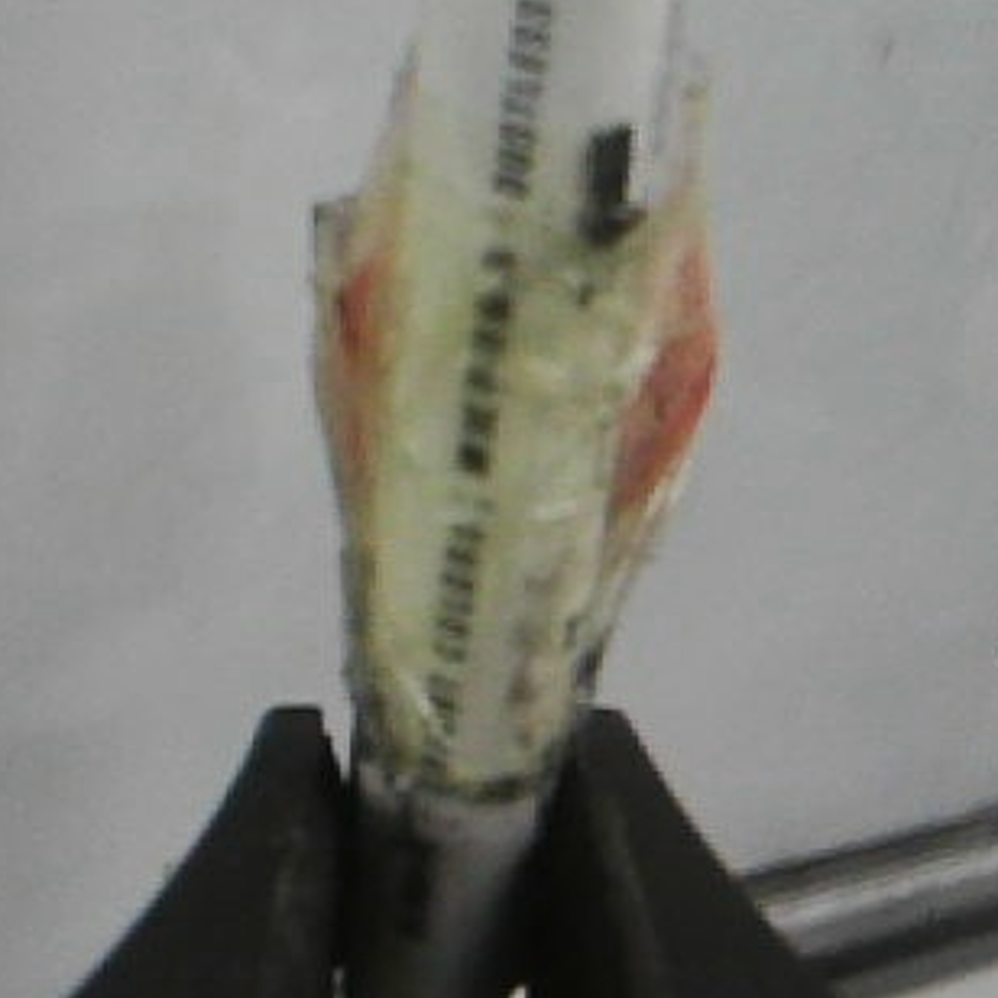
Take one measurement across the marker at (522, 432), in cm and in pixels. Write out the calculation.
Actual span ≈ 2.0 cm
Edges: (324, 427), (687, 437)
Span in pixels = √((687 − 324)² + (437 − 427)²) = 363 px
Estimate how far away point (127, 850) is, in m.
0.174
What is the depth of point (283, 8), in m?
0.140
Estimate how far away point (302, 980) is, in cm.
8.0
